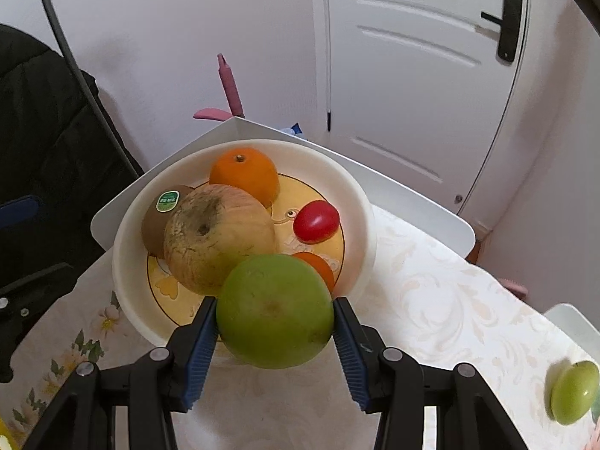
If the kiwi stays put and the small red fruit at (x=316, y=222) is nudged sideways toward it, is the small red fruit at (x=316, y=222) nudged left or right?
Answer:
left
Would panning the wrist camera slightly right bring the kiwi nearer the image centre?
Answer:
no
